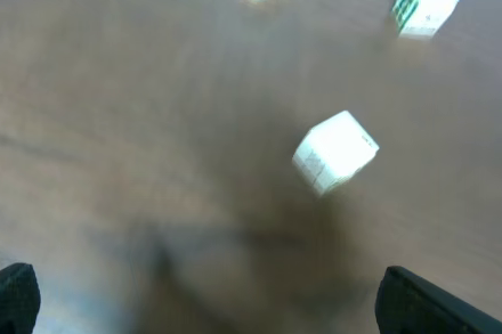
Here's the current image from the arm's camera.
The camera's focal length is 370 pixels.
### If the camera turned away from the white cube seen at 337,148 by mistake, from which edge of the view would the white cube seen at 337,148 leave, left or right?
right

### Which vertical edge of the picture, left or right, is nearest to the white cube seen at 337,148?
right

